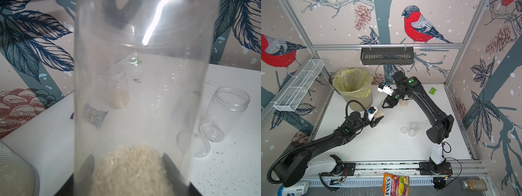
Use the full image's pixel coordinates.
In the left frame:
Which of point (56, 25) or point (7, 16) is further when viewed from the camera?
point (56, 25)

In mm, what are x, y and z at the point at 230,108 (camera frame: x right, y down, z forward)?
(191, 18, 219)

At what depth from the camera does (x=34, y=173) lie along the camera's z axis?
0.847 ft

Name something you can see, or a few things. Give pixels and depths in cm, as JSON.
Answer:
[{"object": "moldy rice", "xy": [130, 169], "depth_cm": 7.1}]

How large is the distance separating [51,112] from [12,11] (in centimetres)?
32.6

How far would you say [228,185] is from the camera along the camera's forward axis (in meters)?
0.221

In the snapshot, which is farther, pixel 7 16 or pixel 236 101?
pixel 7 16

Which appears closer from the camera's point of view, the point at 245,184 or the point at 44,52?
the point at 245,184

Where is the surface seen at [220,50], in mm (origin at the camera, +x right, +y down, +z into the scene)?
(431, -213, 539)

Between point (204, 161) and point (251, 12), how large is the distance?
53.5 cm

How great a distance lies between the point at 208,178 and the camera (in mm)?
230

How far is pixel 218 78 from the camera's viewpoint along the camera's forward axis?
0.455 metres

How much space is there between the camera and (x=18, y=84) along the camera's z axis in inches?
15.14

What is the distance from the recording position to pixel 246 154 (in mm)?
254

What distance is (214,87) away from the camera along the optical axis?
1.387ft

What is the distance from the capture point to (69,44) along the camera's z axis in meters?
0.481

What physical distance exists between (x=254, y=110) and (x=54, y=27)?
730mm

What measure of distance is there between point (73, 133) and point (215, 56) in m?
0.714
